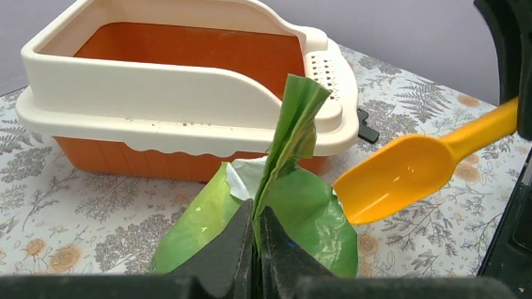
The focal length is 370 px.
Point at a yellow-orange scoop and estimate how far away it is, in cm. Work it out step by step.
Position in the image: (415, 165)
Endpoints: (419, 134), (445, 184)
Apparent size = sqrt((445 - 419)^2 + (184 - 134)^2) = 56 px
Actual size ≈ 5.1 cm
Distance from the camera = focal length * actual size / apparent size = 370 * 5.1 / 56 = 33.7 cm
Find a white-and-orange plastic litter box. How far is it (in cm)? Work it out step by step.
Position in the image: (157, 82)
Endpoints: (26, 71), (356, 99)
Apparent size = sqrt((356 - 26)^2 + (99 - 71)^2) = 331 px
Actual size ≈ 35.8 cm
Distance from the camera = focal length * actual size / apparent size = 370 * 35.8 / 331 = 40.0 cm
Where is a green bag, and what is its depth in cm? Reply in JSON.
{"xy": [305, 204], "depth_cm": 19.0}
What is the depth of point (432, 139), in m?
0.315
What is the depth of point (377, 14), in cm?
78.4
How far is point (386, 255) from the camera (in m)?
0.420
